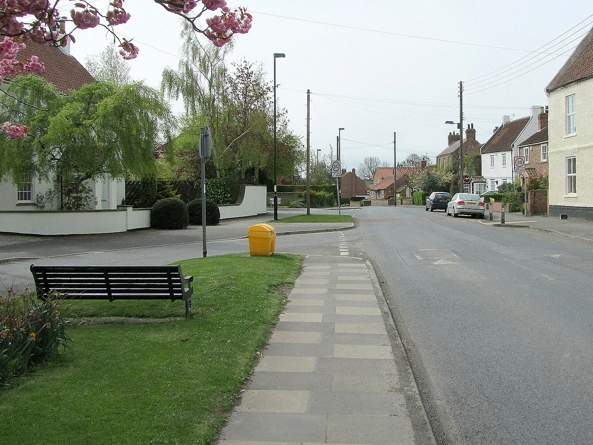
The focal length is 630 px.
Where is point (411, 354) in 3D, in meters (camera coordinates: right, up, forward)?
(1.32, -1.51, 7.10)

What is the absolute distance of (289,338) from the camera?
304 inches

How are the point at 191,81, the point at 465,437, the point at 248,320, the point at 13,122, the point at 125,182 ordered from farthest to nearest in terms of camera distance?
the point at 191,81, the point at 125,182, the point at 13,122, the point at 248,320, the point at 465,437

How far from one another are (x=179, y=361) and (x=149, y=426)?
164 centimetres

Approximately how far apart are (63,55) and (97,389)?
35197 mm

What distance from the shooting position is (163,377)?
5.72 m

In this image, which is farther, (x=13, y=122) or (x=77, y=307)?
(x=13, y=122)

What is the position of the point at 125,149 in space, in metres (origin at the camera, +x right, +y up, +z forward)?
(-6.37, 2.73, 23.83)

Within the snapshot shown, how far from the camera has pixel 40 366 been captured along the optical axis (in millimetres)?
6099

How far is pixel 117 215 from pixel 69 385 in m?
21.6

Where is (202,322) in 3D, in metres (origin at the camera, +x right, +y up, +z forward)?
(-1.17, -1.24, 7.96)

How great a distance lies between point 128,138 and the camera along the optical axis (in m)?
23.7

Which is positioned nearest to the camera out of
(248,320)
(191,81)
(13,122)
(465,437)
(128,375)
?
(465,437)

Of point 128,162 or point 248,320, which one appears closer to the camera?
point 248,320

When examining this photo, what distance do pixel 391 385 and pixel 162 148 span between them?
2263cm

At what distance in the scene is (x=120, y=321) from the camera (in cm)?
811

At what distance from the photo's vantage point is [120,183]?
3433cm

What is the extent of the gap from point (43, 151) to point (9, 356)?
62.5 ft

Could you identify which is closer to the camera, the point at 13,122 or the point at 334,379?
the point at 334,379

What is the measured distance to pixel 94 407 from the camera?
4.96m

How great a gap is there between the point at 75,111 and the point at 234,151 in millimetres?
20904

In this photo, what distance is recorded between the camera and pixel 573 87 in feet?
100

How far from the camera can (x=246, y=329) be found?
773cm
